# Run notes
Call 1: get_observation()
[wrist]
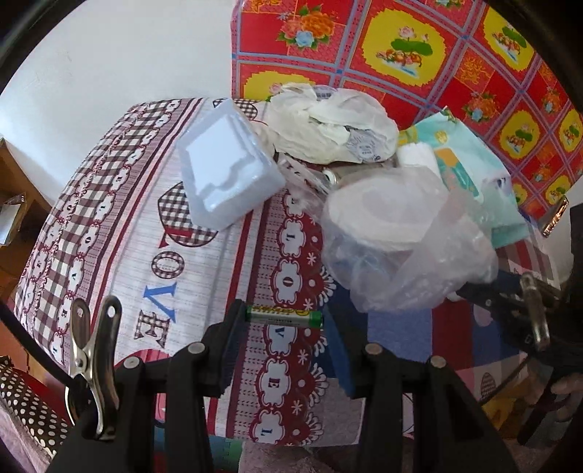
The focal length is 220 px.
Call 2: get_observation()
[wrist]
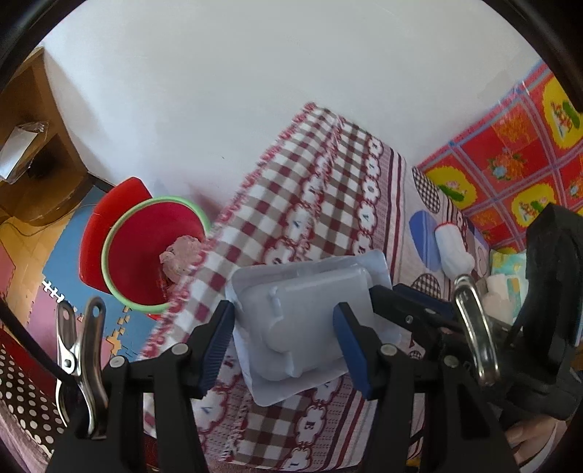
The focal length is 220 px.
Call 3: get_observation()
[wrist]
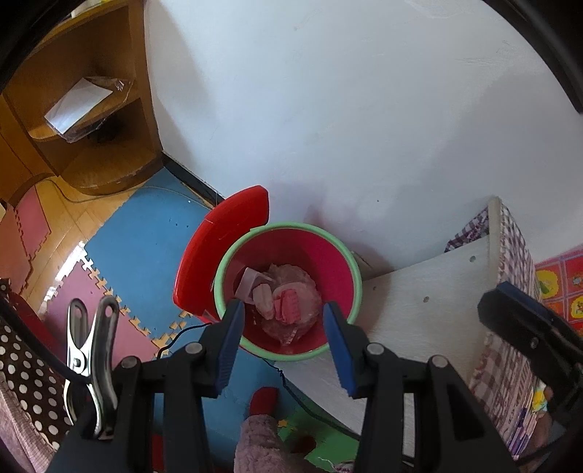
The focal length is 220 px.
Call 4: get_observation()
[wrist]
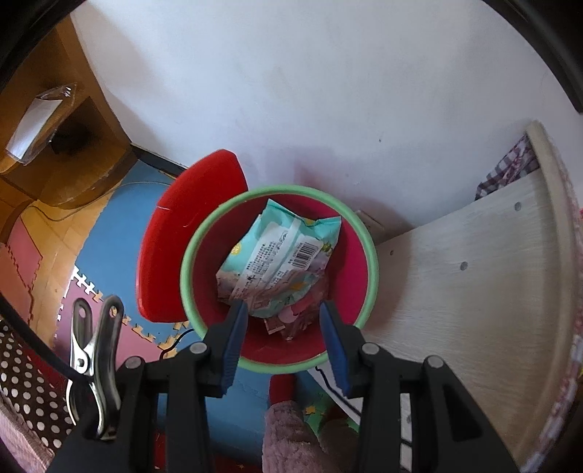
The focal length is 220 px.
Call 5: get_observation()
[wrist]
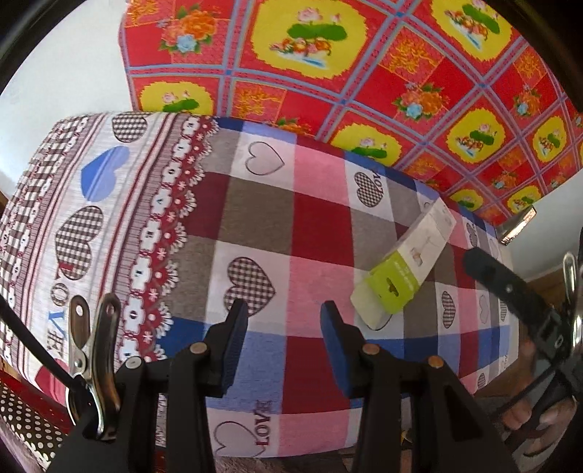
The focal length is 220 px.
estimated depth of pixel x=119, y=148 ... 214 millimetres
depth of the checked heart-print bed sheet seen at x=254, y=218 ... 230 millimetres
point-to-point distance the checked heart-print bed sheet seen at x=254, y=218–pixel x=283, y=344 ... 129 millimetres
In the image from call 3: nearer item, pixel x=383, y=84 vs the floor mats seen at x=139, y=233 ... pixel x=383, y=84
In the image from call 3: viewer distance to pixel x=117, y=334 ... 639 millimetres
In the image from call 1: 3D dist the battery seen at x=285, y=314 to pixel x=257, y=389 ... 67 millimetres
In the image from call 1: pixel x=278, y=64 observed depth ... 227 millimetres
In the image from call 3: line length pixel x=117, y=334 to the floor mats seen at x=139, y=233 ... 416 millimetres
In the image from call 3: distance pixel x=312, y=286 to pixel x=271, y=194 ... 268 millimetres
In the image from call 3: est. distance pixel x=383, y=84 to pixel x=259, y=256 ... 397 millimetres
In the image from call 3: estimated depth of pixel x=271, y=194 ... 598 millimetres
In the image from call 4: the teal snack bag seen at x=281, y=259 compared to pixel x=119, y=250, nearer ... the teal snack bag seen at x=281, y=259
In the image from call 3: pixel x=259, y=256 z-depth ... 477 millimetres
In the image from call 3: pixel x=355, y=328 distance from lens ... 91 millimetres
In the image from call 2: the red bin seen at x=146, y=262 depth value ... 514 millimetres
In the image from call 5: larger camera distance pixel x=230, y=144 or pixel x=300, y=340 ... pixel x=230, y=144
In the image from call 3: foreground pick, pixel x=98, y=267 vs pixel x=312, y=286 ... pixel x=312, y=286
